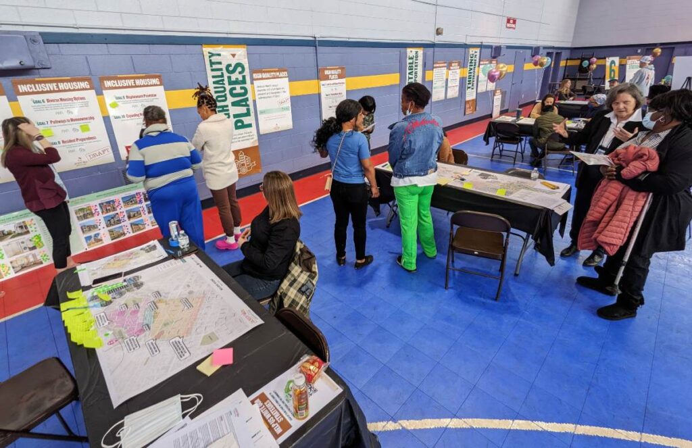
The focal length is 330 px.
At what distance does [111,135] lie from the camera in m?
3.70

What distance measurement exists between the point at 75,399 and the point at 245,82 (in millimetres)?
4178

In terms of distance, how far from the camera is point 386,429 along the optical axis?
1.95 metres

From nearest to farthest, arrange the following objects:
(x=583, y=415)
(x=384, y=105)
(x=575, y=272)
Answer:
(x=583, y=415) < (x=575, y=272) < (x=384, y=105)

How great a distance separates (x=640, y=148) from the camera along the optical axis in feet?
7.66

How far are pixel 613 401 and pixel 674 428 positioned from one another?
28 centimetres

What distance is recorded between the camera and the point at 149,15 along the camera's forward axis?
369 centimetres

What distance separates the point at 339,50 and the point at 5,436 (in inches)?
237

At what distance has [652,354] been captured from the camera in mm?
2393

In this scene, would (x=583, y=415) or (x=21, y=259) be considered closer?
(x=583, y=415)

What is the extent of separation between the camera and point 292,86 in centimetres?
529

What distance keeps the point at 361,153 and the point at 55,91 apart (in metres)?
3.09

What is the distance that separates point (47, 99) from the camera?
10.6 feet

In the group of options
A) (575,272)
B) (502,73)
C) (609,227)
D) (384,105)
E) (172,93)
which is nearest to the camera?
(609,227)

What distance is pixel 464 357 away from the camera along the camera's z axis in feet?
7.89

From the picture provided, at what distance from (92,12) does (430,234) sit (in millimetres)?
4092

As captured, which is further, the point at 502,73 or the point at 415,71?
the point at 502,73

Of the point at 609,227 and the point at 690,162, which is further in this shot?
the point at 609,227

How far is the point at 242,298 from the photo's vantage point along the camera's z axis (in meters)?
1.74

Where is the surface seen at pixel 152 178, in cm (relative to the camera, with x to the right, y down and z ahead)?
(-166, -39, 284)

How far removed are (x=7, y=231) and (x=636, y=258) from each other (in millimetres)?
5569

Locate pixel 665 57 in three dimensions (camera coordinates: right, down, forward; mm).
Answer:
(11627, -6065, 12062)

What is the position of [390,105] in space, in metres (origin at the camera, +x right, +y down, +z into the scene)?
(0.96, -2.58, 7.23)
